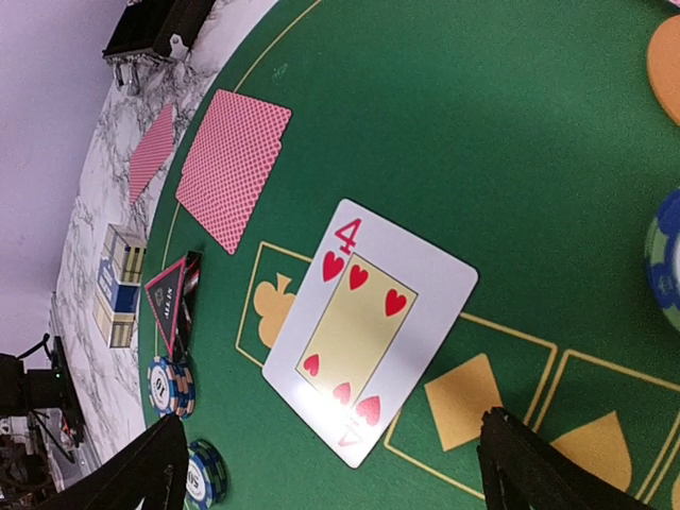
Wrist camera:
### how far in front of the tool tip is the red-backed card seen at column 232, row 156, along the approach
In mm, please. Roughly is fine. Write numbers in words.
one hundred forty-one millimetres

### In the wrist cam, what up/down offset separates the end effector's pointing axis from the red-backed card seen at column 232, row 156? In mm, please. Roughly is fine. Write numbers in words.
fifty millimetres up

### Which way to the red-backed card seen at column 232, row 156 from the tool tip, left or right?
left

